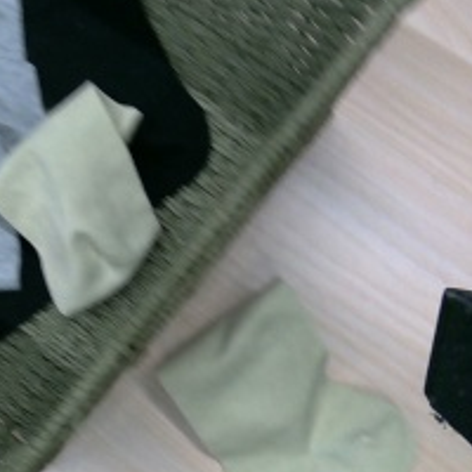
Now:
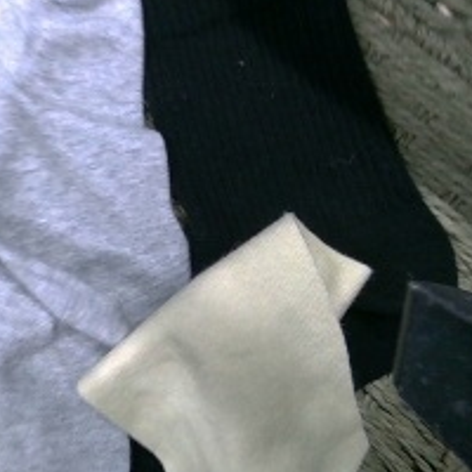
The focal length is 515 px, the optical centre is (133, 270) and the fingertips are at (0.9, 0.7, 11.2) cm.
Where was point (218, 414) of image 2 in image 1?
[57, 190]
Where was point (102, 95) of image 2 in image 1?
out of view
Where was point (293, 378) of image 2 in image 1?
[100, 171]
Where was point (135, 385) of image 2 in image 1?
[14, 187]
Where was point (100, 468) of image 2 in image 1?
[0, 260]
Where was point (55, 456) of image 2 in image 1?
out of view
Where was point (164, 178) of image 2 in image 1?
[35, 89]
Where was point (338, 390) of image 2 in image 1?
[130, 182]
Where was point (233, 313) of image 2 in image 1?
[62, 138]
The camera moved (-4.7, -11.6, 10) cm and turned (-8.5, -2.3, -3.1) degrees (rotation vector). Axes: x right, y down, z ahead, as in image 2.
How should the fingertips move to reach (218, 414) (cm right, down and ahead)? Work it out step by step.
In image 1: (57, 190)
Lens distortion: small
Without the rotation = (57, 190) rotated by (8.5, 2.3, 3.1) degrees = (82, 106)
Shift in y = 106 - 414 = -308 px
Pixels from centre = 106 - 270 = -164 px
Depth = (focal length · move down - pixels from centre · move ahead) / shift = (515 · (-11.6) - (-164) · 10) / (-308) = (-5974 - (-1640)) / (-308) = -4334 / (-308) = 14.1 cm
Right of the camera = (x - centre x) · depth / focal length = (218 - 133) · 14.1 / 515 = 2.3 cm
Down from the camera = (y - centre y) · depth / focal length = (414 - 270) · 14.1 / 515 = 3.9 cm
Offset = (right, down, depth) - fingertips = (2.3, 3.9, 14.1) - (0.9, 0.7, 11.2) = (1.4, 3.2, 2.9) cm
Between the fingers? no
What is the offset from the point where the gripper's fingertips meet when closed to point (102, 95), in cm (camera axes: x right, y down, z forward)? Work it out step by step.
In image 1: out of view, so can't triangulate
Estimated depth ≈ 17.4 cm
Right of the camera = (x - centre x) · depth / focal length = (102 - 133) · 17.4 / 515 = -1.0 cm
Down from the camera = (y - centre y) · depth / focal length = (95 - 270) · 17.4 / 515 = -5.9 cm
Offset = (right, down, depth) - fingertips = (-1.0, -5.9, 17.4) - (0.9, 0.7, 11.2) = (-1.9, -6.6, 6.2) cm
Between the fingers? no
